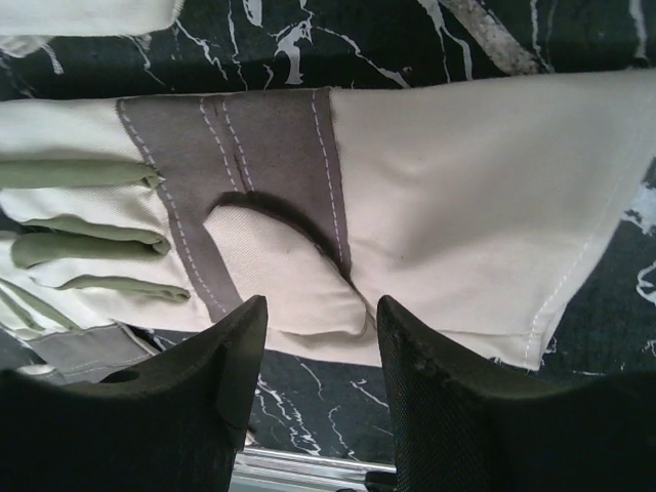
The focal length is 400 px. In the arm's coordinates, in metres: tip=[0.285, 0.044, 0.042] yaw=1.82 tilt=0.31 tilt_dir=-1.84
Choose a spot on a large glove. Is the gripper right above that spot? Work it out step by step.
Large glove: pixel (467, 200)
Where the gripper would land: (337, 263)
Error right in the image ≈ 0.044 m
Error up in the image ≈ 0.037 m
Image right, in the arm's axes = (cos(yaw), sin(yaw)) = (cos(1.82), sin(1.82)) = (-0.247, 0.969)
Image up, in the arm's axes = (-sin(yaw), cos(yaw)) = (-0.969, -0.247)
Move = error right × image right + error up × image up = 0.044 × (-0.247, 0.969) + 0.037 × (-0.969, -0.247) = (-0.047, 0.033) m
New position = tip + move = (0.285, 0.044) + (-0.047, 0.033) = (0.238, 0.077) m
Distance to move = √((-0.047)² + 0.033²) = 0.057 m
Lined up (within 0.02 m)? 0.057 ≥ 0.02, so no
